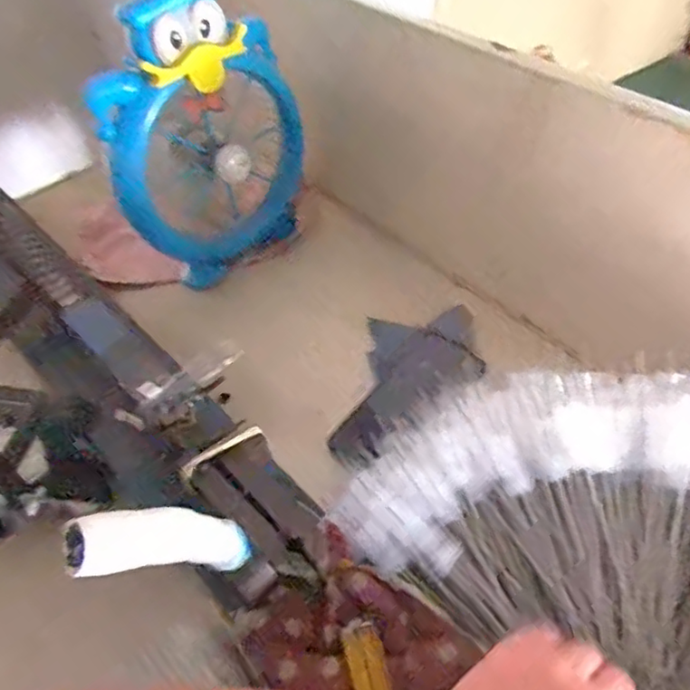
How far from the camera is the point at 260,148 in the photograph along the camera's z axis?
779mm

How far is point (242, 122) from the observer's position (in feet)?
2.35

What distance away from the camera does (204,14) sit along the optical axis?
0.58 meters

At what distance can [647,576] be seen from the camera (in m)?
0.40

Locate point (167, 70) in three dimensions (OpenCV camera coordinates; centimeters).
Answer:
(-16.5, -25.8, 58.5)

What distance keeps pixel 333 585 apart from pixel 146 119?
1.521 feet

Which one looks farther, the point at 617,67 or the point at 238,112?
the point at 617,67

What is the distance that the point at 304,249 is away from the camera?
796mm

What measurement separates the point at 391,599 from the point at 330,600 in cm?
4.2

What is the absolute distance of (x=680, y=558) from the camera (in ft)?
1.31

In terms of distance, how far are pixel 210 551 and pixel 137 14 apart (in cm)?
46.8

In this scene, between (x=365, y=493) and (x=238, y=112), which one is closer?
(x=365, y=493)

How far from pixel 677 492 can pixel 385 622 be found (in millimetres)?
213

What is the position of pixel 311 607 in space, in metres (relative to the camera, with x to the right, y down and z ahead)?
(-0.022, 0.179, 0.427)

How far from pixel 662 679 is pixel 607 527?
4.16 inches

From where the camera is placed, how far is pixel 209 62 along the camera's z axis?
0.60 metres

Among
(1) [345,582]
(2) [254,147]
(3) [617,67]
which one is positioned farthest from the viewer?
(3) [617,67]

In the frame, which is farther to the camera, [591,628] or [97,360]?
[97,360]

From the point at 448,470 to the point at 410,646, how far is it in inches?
4.70

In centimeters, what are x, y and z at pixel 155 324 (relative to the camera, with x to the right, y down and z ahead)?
(-23.2, -2.5, 77.6)

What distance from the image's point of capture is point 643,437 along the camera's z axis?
0.39 meters

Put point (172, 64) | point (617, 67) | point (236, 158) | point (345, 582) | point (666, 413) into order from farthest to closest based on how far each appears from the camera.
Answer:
point (617, 67) > point (236, 158) > point (172, 64) > point (345, 582) > point (666, 413)

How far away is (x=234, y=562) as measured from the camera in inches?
13.38
